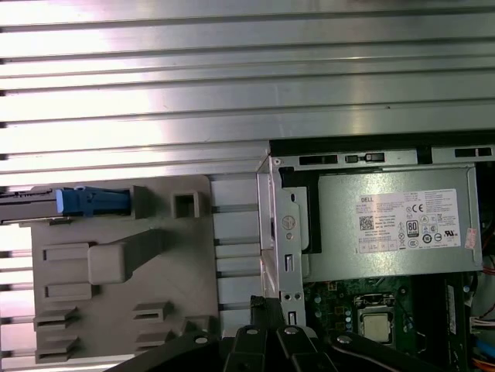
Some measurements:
> From end to end, how long is the grey power supply box at pixel <401, 221>, in mm? Roughly is fine. Return JSON.
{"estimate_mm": 118}
> Is the width of the grey power supply box at pixel <401, 221> above 30 mm? Return JSON.
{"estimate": true}
> What is the depth value of the grey power supply box at pixel <401, 221>, in mm? Roughly is fine. Return JSON.
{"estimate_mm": 222}
